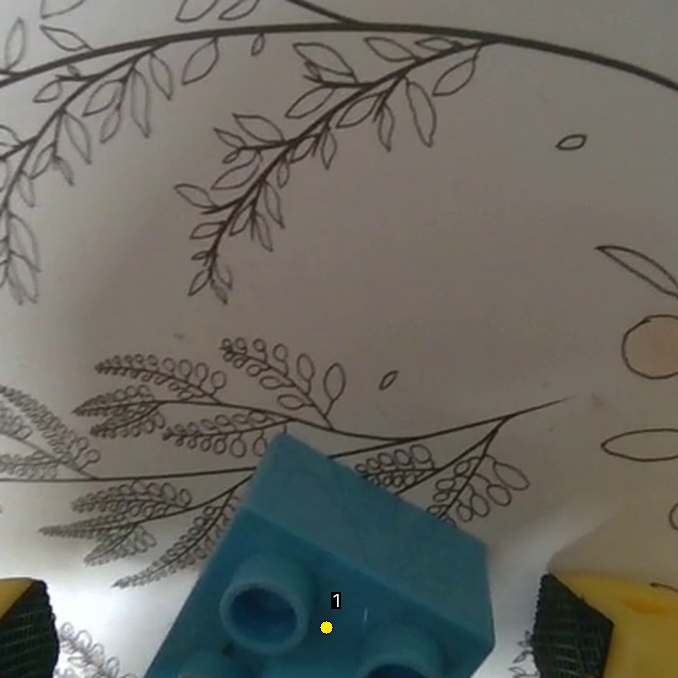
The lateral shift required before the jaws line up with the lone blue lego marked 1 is 0.3 centimetres to the right.
